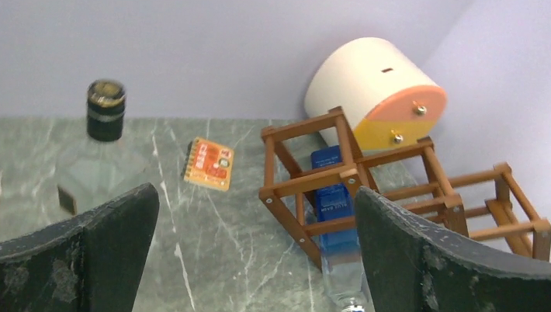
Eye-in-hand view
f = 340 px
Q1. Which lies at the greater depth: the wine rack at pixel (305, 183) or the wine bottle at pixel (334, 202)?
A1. the wine bottle

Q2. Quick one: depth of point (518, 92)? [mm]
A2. ~684 mm

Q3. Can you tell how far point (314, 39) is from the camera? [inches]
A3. ~26.1 in

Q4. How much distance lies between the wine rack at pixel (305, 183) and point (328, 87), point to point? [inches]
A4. ~12.5 in

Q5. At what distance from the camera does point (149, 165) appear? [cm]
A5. ~57.0 cm

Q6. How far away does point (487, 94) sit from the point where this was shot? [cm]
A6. ~73.2 cm

